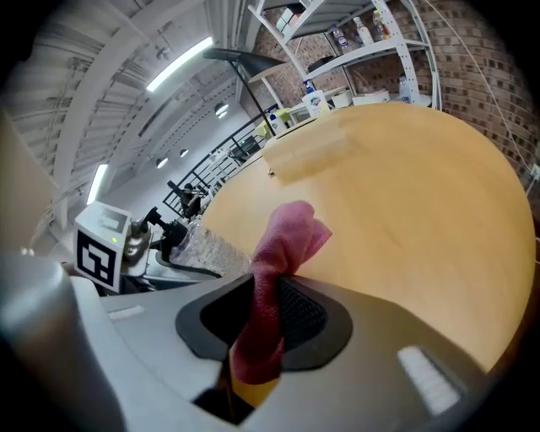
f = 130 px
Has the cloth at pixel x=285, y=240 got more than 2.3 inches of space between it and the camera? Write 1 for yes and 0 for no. 1
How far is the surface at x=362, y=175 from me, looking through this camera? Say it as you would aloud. eight inches
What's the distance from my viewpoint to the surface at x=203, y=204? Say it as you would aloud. one hundred thirteen inches
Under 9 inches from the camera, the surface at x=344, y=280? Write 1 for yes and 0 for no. 1
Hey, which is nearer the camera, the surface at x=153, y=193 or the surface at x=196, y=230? the surface at x=196, y=230
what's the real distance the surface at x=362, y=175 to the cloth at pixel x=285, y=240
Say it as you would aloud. eight inches
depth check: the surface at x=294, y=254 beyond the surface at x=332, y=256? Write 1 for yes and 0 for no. 0
